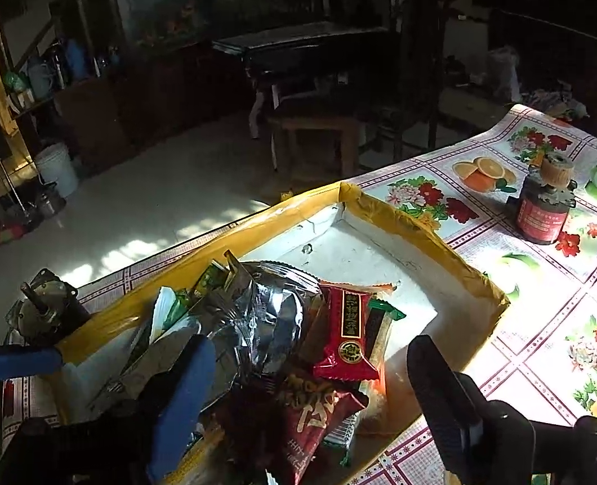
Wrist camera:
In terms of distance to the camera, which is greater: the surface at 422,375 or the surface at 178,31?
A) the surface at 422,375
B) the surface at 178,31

B

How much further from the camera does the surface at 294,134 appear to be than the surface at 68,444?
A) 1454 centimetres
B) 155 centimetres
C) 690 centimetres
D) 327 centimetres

B

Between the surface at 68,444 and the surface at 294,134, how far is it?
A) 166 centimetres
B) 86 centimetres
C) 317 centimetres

A

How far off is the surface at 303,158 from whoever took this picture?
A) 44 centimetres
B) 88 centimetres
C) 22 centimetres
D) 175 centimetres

D

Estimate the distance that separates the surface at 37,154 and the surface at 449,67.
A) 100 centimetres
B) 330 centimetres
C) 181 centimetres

B

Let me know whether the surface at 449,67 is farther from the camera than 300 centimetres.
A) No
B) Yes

A

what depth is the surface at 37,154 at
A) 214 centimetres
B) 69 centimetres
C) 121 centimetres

A

